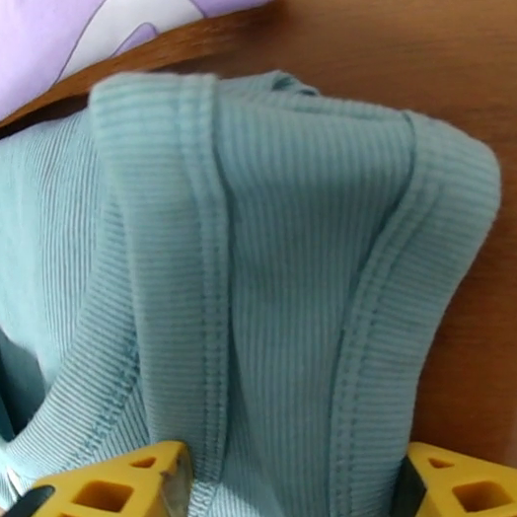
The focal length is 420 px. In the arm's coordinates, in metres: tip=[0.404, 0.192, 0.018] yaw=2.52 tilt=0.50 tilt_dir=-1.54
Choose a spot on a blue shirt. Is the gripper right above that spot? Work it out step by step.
Blue shirt: at (263, 292)
Where the gripper would land: (309, 451)
Error right in the picture: about -0.003 m
Error up in the picture: about 0.042 m
Picture right, in the arm's axes = (cos(yaw), sin(yaw)) = (cos(2.52), sin(2.52)) = (-0.813, 0.582)
Picture up, in the arm's axes = (-sin(yaw), cos(yaw)) = (-0.582, -0.813)
Move = error right * picture right + error up * picture up = -0.003 * (-0.813, 0.582) + 0.042 * (-0.582, -0.813) = (-0.022, -0.036) m
Target = tip + move = (0.404, 0.192) + (-0.022, -0.036) = (0.382, 0.156) m
Length of the move = sqrt((-0.022)^2 + (-0.036)^2) = 0.042 m
Lined up (within 0.02 m)? 0.042 >= 0.02, so no
